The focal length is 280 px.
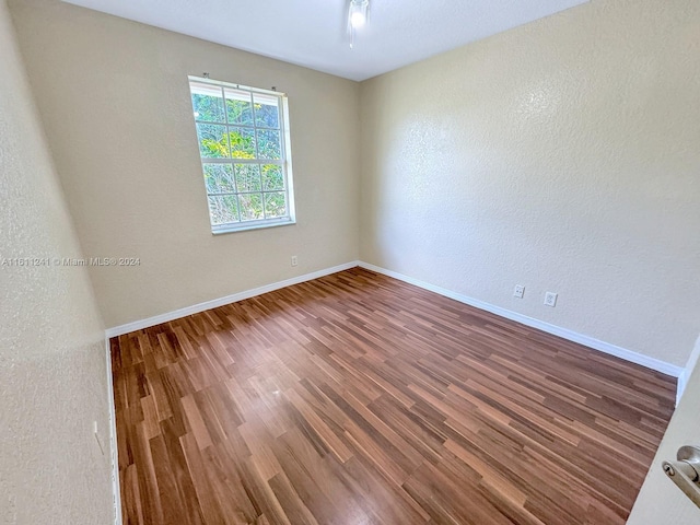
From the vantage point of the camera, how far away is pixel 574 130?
6.86 ft

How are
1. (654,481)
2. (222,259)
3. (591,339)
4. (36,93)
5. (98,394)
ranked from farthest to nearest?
(222,259)
(591,339)
(36,93)
(98,394)
(654,481)

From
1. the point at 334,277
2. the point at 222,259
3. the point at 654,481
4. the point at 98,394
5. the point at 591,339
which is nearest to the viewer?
the point at 654,481

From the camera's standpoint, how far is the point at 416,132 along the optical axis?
3098 millimetres

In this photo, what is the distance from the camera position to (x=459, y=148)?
9.09ft

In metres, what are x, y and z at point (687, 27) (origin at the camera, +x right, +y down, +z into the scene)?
(1.95, -1.36, 1.63)

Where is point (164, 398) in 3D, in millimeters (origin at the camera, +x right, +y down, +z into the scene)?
(-1155, 848, 1755)

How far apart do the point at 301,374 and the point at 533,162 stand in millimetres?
2489

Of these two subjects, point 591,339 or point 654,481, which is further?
point 591,339

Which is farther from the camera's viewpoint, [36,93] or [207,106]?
[207,106]

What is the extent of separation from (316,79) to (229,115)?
110 centimetres

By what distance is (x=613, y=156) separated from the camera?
1970 mm

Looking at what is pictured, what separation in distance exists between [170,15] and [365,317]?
2830 millimetres

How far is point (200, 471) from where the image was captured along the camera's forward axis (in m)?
1.33

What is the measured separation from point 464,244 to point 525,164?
0.90 meters

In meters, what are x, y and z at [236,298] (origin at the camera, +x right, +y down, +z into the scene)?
(-1.24, 0.39, 3.10)

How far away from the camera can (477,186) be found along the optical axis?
8.91 ft

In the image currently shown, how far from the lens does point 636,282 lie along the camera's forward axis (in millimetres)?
2008

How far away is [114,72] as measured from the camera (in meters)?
2.10

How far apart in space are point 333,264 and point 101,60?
2873 millimetres

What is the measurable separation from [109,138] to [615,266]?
3912mm

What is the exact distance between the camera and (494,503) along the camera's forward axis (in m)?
1.20

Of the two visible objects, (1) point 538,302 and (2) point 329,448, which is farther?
(1) point 538,302
